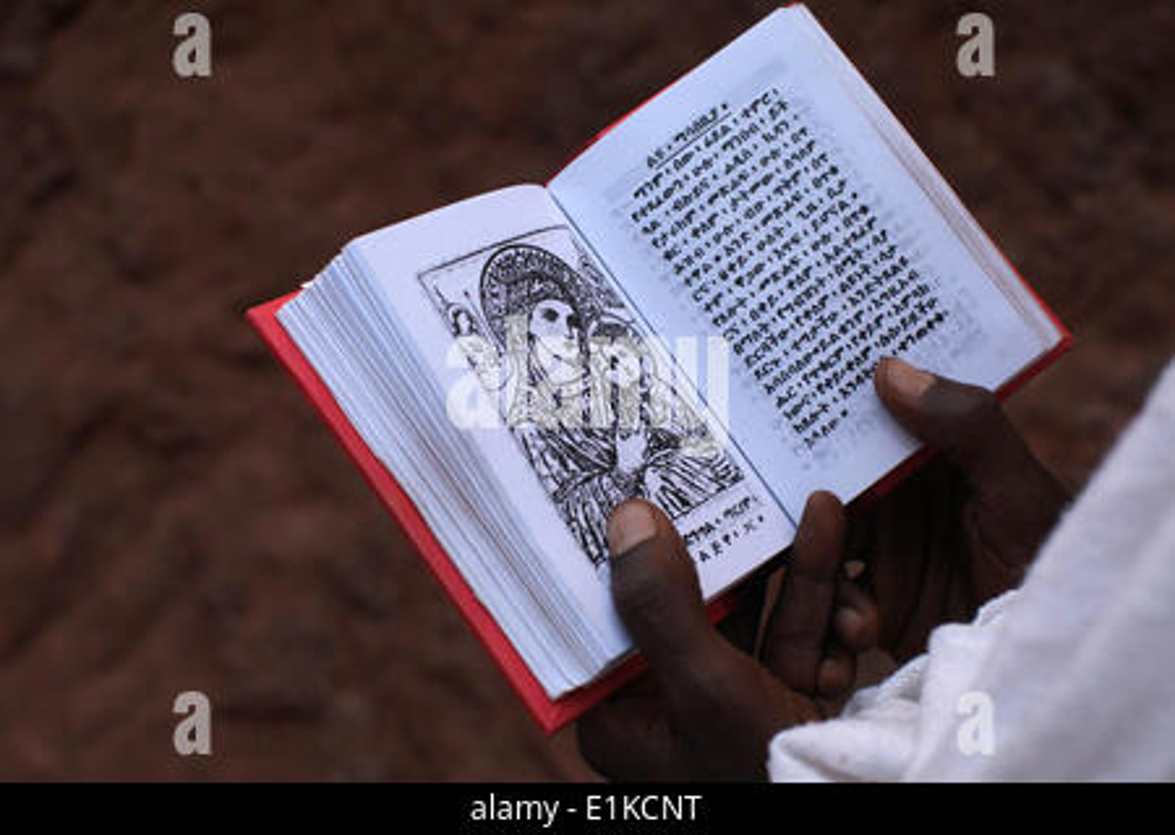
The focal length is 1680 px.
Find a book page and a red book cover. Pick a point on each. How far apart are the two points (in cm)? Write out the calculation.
Book page: at (567, 390), depth ≈ 42.2 cm
Red book cover: at (445, 564), depth ≈ 42.7 cm
Offset across the image ≈ 5.4 cm
Depth offset = 42.7 - 42.2 = 0.5 cm
Total distance = sqrt(offset across the image^2 + depth offset^2) = sqrt(5.4^2 + 0.5^2) = 5.4 cm
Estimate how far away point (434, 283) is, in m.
0.416
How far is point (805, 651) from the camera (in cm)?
44.5
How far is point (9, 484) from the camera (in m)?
0.600
